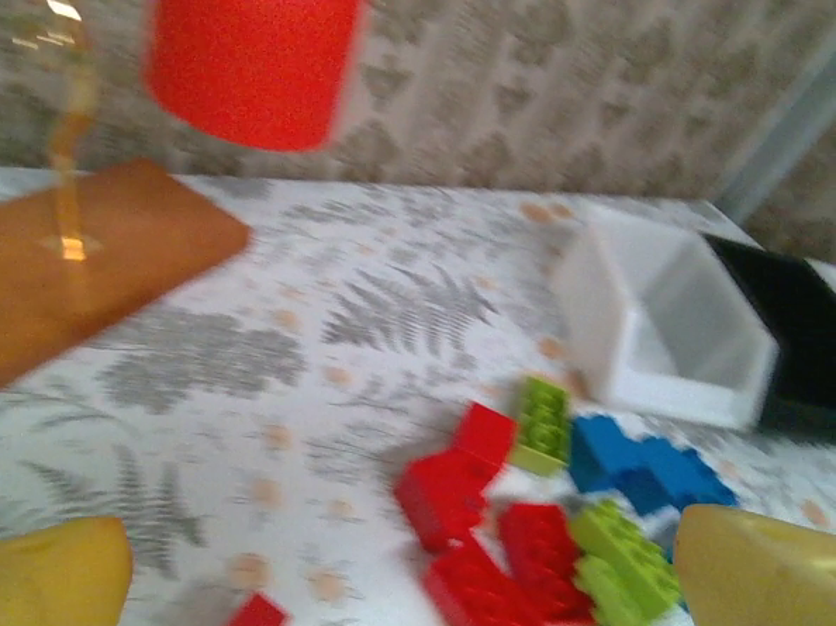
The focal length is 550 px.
(1) Suppose the image is mirrored across its vertical midline. Is the blue lego near [603, 453] then right or left of centre?
A) left
B) right
Solution: A
(2) In a left-to-right scan of the image, is the blue lego near [603, 453] met after or before the midpoint?
A) after
B) before
Solution: A
(3) To approach the lime green lego near [603, 533] from its side facing toward the gripper, should you come in from the right or left, in the camera's view?
A) right
B) left
Solution: B
(4) Which side of the gripper, right or left, faces away from the lime green lego near [603, 533] in the camera image?
A) left
B) right
Solution: A
(5) If the camera had to dodge the floral table cover near [247, 418], which way should it dodge, left or right?
A) right
B) left
Solution: A
